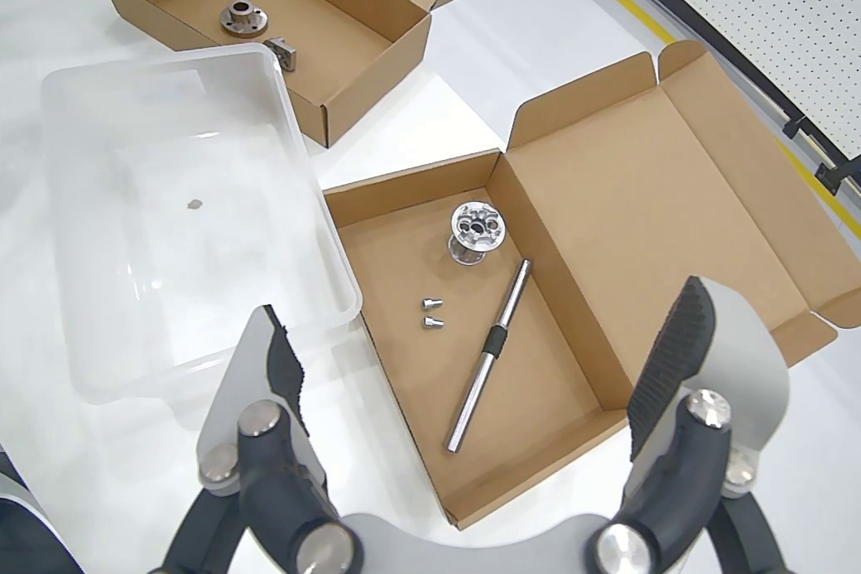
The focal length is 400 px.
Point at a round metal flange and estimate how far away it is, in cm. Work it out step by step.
Position in the image: (239, 17)
Edge pixels: (226, 7), (262, 32)
Span in pixels = √((262 − 226)² + (32 − 7)²) = 44 px
Physical span ≈ 5.0 cm
Depth = focal length × physical span / span in pixels = 400 × 5.0 / 44 = 45.5 cm
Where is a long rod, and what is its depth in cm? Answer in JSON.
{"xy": [487, 359], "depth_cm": 40.6}
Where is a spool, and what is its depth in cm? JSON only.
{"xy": [469, 233], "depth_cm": 41.2}
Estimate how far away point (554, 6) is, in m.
1.605
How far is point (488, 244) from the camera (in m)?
0.412
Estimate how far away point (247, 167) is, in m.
0.425
